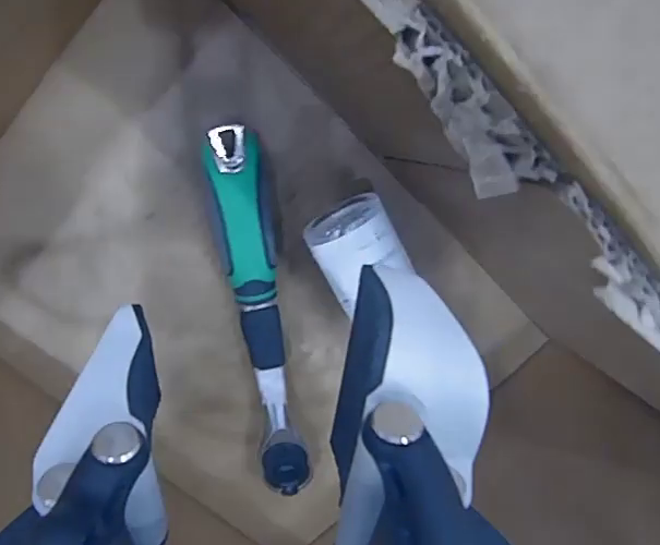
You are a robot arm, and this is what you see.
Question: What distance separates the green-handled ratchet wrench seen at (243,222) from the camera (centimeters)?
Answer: 24.6

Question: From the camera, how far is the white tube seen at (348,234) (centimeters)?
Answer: 22.6

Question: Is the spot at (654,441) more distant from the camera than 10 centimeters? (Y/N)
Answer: Y.

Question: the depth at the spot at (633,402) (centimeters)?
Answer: 25.1

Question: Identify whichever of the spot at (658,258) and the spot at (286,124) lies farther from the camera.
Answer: spot at (286,124)

